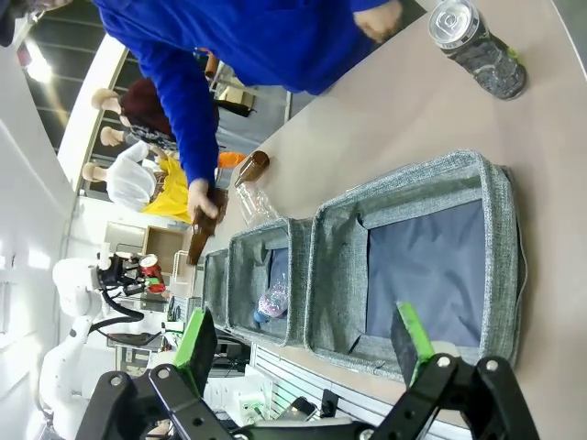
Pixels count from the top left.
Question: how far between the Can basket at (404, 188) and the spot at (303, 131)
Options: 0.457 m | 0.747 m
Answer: 0.457 m

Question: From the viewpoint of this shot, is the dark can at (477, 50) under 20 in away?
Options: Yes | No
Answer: Yes

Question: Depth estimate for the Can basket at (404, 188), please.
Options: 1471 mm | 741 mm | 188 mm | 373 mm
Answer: 373 mm

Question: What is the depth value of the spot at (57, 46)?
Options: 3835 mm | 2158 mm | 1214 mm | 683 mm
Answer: 3835 mm

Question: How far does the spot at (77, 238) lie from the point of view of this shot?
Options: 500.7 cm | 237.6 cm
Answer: 500.7 cm

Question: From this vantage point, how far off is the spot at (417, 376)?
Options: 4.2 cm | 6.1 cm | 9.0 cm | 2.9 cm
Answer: 9.0 cm

